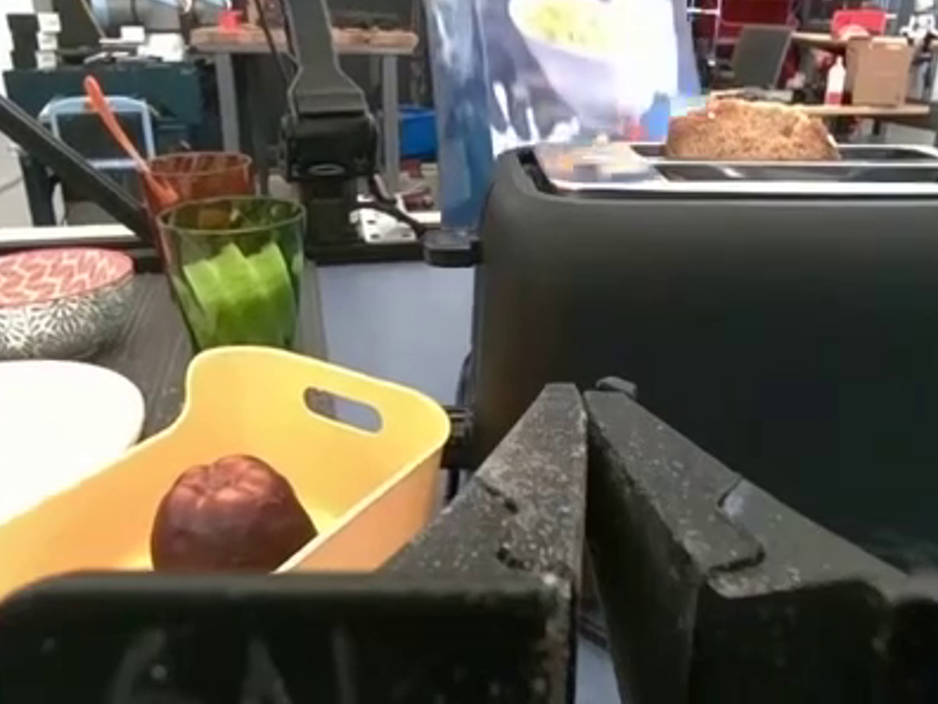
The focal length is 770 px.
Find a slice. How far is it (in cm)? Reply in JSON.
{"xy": [756, 126], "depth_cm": 34.4}
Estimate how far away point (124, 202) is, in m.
0.675
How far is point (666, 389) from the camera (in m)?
0.269
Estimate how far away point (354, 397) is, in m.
0.340
